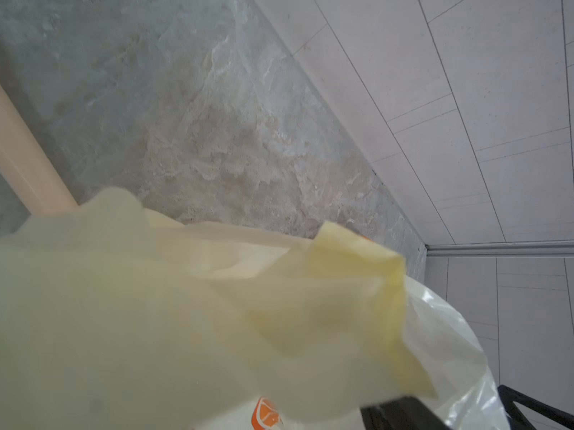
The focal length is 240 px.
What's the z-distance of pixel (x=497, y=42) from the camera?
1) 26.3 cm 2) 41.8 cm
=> 2) 41.8 cm
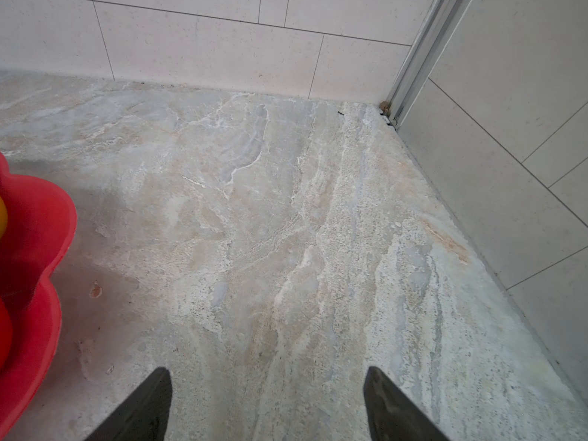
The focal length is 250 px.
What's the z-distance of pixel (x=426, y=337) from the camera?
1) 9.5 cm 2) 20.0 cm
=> 2) 20.0 cm
